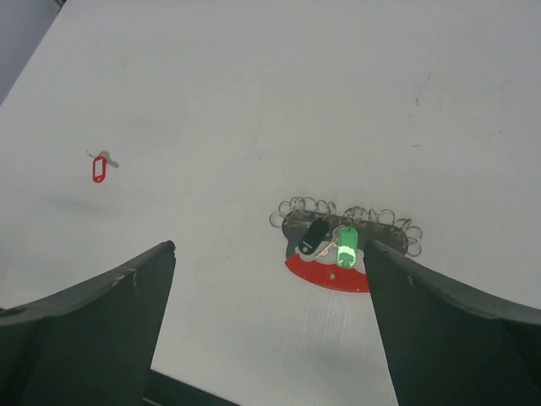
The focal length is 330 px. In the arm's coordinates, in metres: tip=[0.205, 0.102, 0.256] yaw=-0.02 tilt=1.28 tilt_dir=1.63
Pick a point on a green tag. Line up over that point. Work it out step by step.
Green tag: pixel (348, 237)
Spot straight below the gripper: (327, 303)
Gap right in the picture ~ 0.030 m
Gap up in the picture ~ 0.073 m
Picture right, in the arm's axes = (cos(yaw), sin(yaw)) = (cos(-0.02), sin(-0.02)) = (1.000, -0.020)
Picture up, in the arm's axes = (-sin(yaw), cos(yaw)) = (0.020, 1.000)
Move = gap right * picture right + gap up * picture up = 0.030 * (1.000, -0.020) + 0.073 * (0.020, 1.000) = (0.031, 0.072) m
Target = tip + move = (0.205, 0.102) + (0.031, 0.072) = (0.236, 0.174) m
Length of the move = sqrt(0.031**2 + 0.072**2) = 0.078 m
Already lined up (within 0.02 m)? 0.078 >= 0.02, so no
